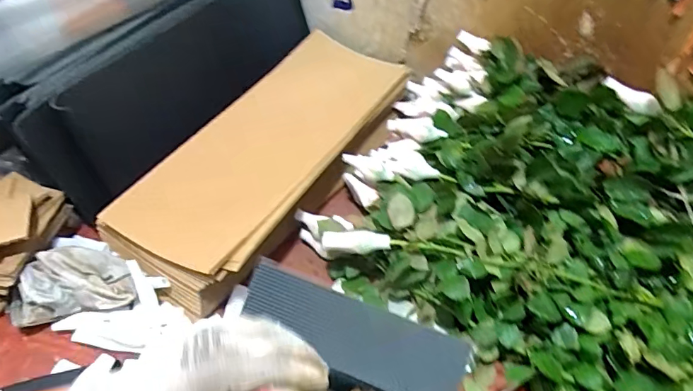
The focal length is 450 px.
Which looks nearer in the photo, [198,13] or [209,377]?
[209,377]

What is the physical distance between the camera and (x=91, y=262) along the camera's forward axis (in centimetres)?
65.1

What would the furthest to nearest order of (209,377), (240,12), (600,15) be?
(240,12)
(600,15)
(209,377)

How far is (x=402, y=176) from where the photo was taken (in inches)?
27.50

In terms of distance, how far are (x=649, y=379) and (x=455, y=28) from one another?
2.179 feet

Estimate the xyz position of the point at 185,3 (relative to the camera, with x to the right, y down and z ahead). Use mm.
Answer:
(-282, -339, 808)

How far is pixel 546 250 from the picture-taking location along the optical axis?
556 mm

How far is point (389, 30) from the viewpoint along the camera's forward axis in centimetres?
88.8

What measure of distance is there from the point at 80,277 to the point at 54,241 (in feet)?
0.295

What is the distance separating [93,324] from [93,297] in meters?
0.036

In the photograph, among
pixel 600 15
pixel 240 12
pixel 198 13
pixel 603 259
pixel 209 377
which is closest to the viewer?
pixel 209 377

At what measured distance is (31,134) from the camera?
26.25 inches

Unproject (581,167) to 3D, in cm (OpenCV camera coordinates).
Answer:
(35.8, -4.2, 66.1)

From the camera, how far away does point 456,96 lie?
2.595ft

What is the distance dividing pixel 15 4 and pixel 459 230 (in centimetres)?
80.3

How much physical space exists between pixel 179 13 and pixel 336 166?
1.279 ft

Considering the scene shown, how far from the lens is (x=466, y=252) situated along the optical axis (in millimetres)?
587

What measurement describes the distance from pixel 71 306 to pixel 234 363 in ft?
1.464

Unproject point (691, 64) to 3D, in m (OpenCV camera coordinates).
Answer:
(0.540, -0.204, 0.671)

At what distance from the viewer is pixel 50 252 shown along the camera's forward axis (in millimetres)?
647

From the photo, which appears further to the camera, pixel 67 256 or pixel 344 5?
pixel 344 5

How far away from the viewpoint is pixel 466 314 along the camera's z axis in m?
0.581

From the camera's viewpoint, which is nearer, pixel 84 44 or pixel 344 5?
pixel 84 44
